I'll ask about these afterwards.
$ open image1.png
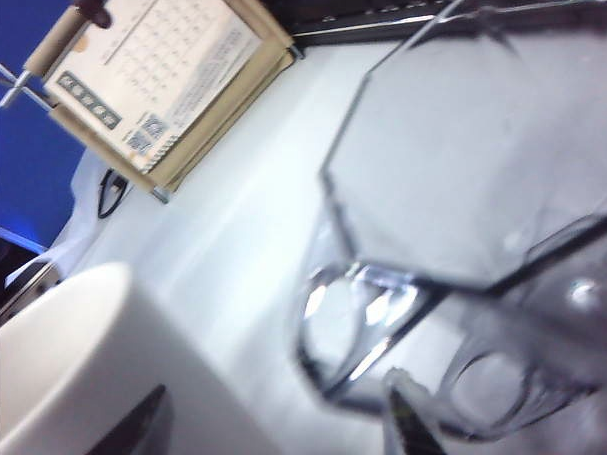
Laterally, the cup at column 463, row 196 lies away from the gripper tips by 7 cm right.
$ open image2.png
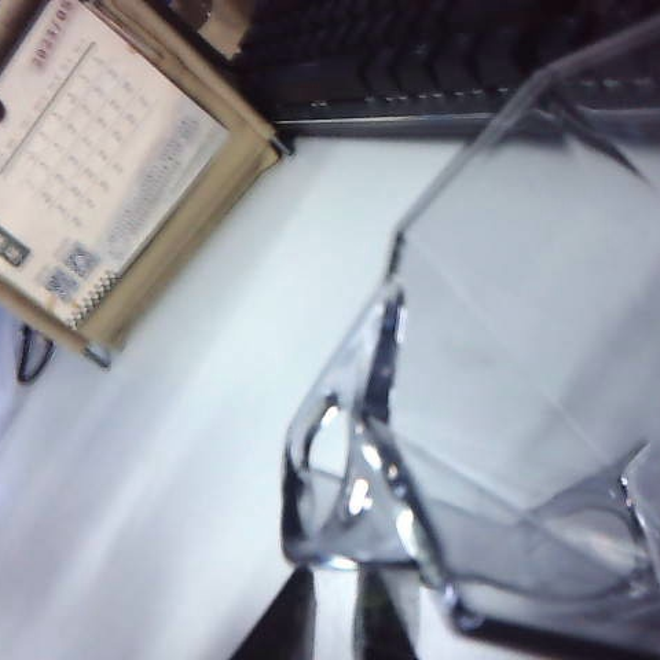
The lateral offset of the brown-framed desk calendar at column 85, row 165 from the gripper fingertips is 18 cm left.
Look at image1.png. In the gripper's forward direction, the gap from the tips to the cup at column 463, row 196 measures 13 cm.
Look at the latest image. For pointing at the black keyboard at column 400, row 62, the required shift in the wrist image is up.
